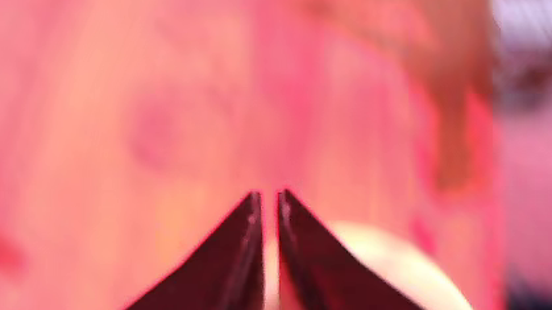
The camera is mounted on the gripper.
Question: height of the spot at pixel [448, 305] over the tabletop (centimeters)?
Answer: 7.8

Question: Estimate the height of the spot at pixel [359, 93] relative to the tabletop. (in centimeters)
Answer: 0.0

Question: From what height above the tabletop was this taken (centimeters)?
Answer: 28.3

